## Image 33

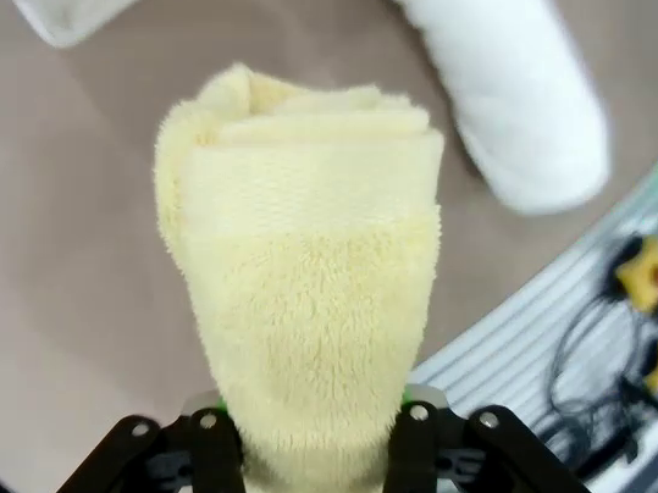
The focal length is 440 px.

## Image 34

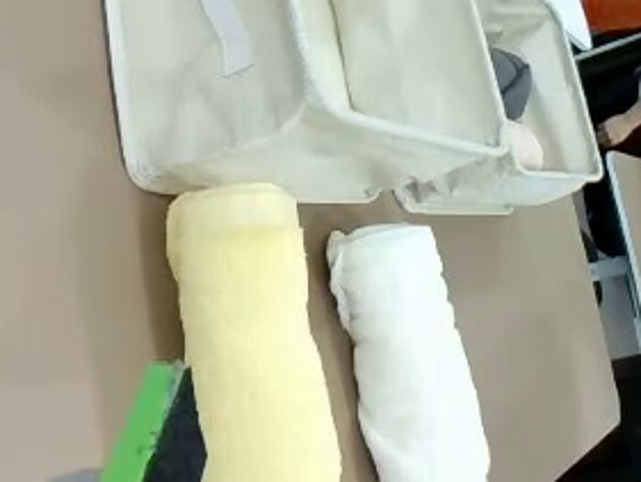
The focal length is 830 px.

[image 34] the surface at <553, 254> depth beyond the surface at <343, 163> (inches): 21
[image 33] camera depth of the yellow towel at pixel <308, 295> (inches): 4
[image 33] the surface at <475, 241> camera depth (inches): 12
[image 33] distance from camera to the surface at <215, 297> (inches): 4
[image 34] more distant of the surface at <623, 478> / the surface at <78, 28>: surface at <623, 478>
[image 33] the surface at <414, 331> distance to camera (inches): 4
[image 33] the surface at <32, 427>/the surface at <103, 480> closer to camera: surface at <103, 480>
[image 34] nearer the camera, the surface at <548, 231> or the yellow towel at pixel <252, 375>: yellow towel at pixel <252, 375>
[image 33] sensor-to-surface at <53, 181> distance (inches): 9
